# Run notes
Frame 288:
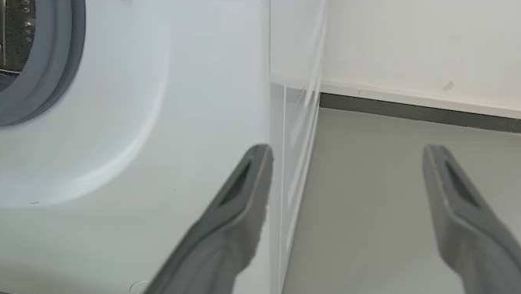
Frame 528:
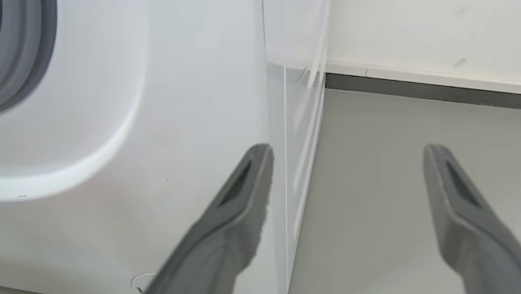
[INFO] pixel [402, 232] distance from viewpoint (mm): 610
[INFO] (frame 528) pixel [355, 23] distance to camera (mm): 812
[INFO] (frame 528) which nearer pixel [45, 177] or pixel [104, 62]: pixel [104, 62]
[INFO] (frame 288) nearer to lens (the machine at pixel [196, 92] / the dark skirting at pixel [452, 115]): machine
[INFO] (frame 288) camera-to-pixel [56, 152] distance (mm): 399
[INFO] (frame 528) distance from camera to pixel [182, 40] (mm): 239
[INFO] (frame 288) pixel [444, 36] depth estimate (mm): 778
